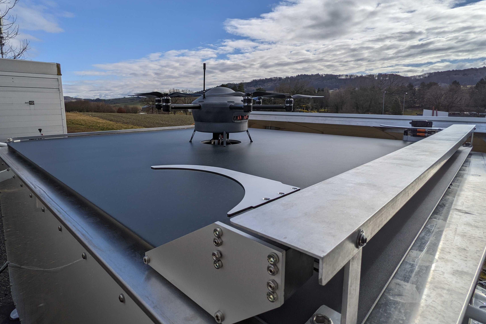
Compute the real length of the drone body located at (x=222, y=109).
Answer:
~95.8 centimetres
Work out how far the drone body located at (x=222, y=109) is from the camera's viewpoint.
Answer:
~161.5 centimetres
What's the depth to the metal support leg located at (x=351, y=296)?
Answer:
~47.7 centimetres
